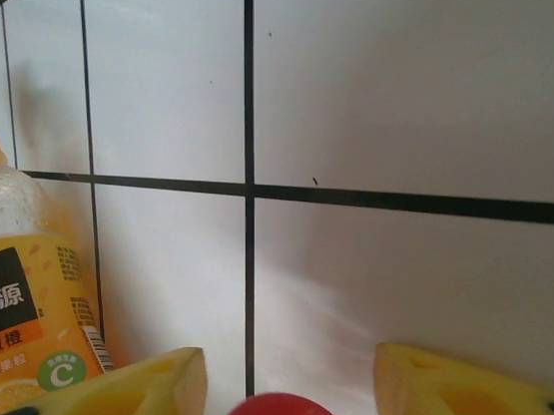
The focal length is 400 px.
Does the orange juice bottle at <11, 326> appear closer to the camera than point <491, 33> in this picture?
no
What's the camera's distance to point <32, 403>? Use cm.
It's roughly 6.5 cm from the lens.
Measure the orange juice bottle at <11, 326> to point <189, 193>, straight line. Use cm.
Close to 8.5 cm.
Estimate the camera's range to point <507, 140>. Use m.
Approximately 0.074 m.
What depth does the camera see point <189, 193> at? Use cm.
The camera is 13.7 cm from point <189, 193>.
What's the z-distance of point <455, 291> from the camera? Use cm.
8.2 cm or so.
